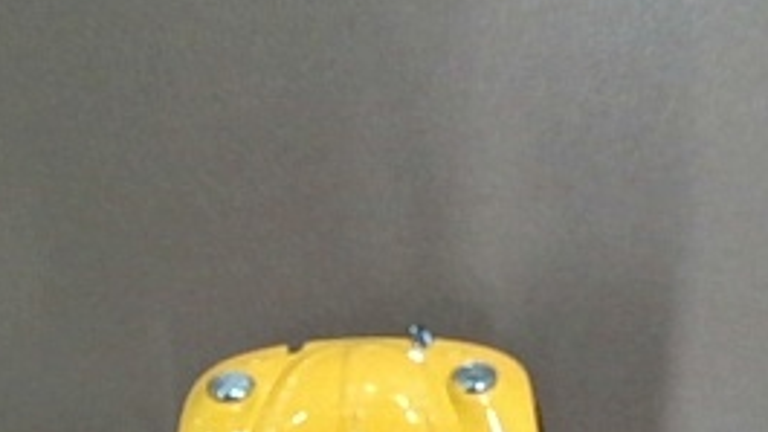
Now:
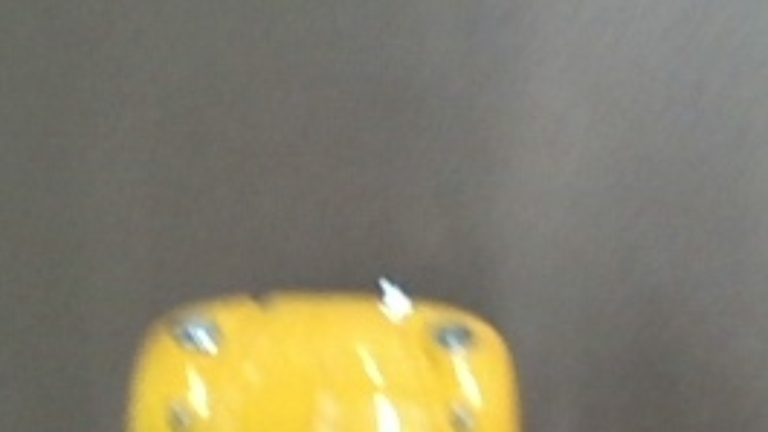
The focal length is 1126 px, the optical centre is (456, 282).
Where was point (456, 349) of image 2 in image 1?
moved
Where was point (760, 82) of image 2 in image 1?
[667, 265]
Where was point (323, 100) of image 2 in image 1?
[247, 305]
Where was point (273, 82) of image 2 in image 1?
[199, 291]
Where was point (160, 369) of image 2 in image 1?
moved
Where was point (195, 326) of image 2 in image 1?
moved
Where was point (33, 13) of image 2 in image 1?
out of view
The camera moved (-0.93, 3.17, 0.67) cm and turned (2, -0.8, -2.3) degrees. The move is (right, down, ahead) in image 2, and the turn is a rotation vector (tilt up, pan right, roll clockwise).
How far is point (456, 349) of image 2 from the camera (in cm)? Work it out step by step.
In image 1: it moved, so can't triangulate
Estimated depth ≈ 12.9 cm
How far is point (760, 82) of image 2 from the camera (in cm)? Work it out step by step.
In image 1: (667, 265)
Lens distortion: small
With the camera's turn undone = (667, 265) rotated by (-2, 0.8, 2.3) degrees = (683, 313)
Disparity in y = 313 - 82 = 231 px
Pixels from centre = 313 - 282 = 31 px
Depth = (focal length * move down - pixels from centre * move ahead) / disparity = (1126 * 3.17 - 31 * 0.67) / 231 = (3569.42 - 20.77) / 231 = 3548.65 / 231 = 15.4 cm
